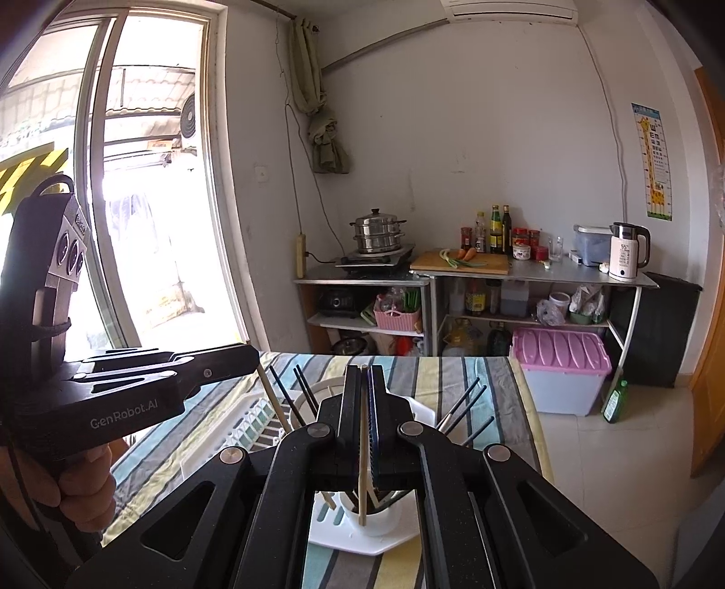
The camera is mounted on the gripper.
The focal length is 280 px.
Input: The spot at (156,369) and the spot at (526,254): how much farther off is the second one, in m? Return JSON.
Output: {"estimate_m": 1.110}
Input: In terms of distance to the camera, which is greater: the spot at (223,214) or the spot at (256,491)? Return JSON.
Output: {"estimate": "spot at (223,214)"}
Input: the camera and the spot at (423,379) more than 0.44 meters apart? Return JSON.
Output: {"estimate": true}
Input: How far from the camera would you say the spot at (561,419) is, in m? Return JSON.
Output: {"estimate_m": 1.052}
